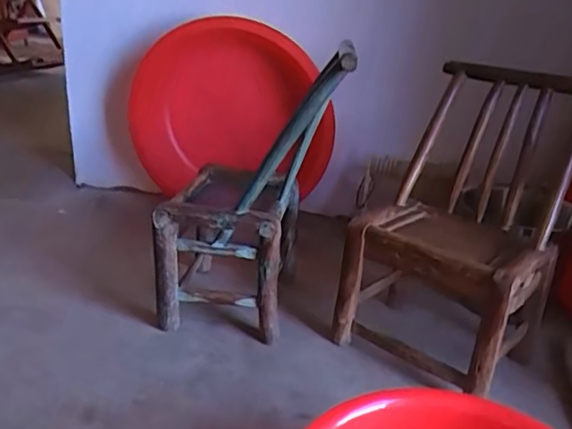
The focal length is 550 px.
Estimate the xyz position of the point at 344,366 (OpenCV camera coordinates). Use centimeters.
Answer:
(12.5, 32.6, 118.2)

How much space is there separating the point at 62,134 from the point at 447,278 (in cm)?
181.2

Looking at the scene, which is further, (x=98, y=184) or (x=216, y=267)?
(x=98, y=184)

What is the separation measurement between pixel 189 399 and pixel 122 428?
12.9 cm

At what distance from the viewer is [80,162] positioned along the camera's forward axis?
1.79 m

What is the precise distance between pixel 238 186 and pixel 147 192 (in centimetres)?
56.7

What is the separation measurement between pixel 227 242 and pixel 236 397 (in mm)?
306

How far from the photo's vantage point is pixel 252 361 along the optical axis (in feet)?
3.79

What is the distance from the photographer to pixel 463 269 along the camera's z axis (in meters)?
1.06

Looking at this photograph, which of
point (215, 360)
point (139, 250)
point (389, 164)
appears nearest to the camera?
point (215, 360)

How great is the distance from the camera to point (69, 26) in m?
1.67

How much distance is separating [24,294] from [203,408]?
545 millimetres

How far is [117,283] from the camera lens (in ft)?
6.06

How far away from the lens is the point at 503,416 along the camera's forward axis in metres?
0.82

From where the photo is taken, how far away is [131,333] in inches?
48.01

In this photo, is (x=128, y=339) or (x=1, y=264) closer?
(x=128, y=339)

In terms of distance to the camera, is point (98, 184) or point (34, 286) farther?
point (98, 184)

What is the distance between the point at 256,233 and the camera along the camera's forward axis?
1.13 m

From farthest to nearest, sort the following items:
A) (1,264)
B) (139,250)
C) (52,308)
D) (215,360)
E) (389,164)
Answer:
(139,250) > (389,164) > (1,264) > (52,308) > (215,360)

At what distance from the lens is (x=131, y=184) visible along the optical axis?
1.77 metres

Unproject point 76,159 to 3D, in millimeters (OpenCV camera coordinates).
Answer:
(-665, -176, 1793)

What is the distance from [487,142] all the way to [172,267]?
940 mm

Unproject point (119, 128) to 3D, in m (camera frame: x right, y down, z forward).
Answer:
(-0.504, -0.259, 1.702)
